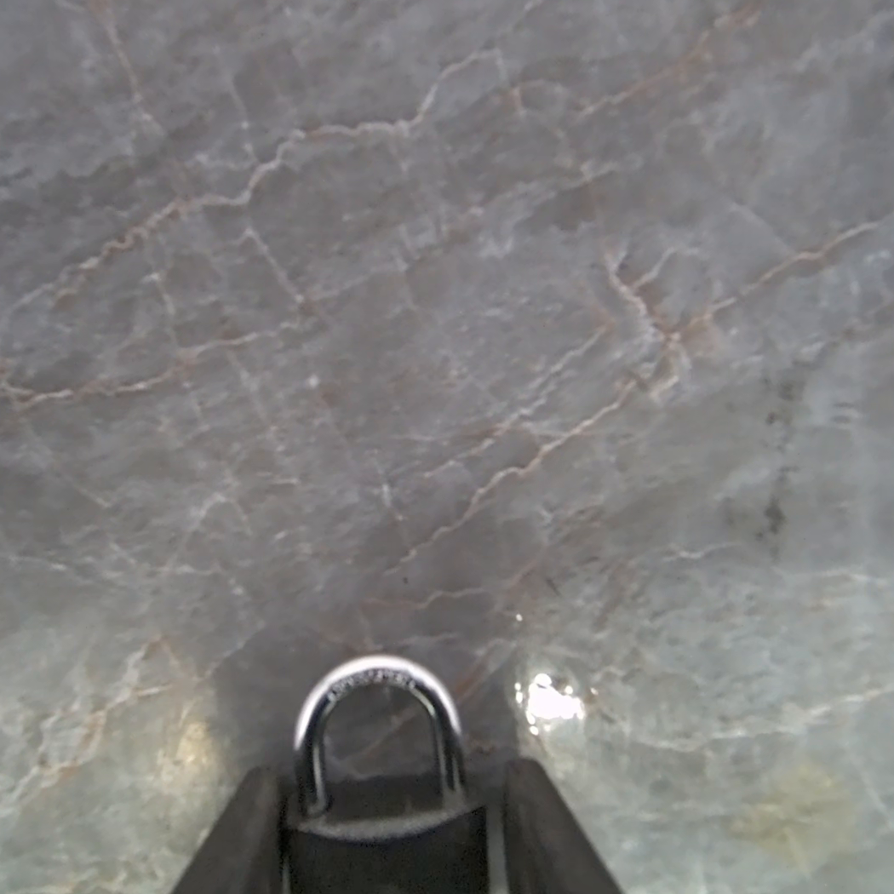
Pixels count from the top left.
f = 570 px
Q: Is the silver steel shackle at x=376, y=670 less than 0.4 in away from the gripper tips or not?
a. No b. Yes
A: a
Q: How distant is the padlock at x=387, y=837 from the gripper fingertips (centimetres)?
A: 1.0 cm
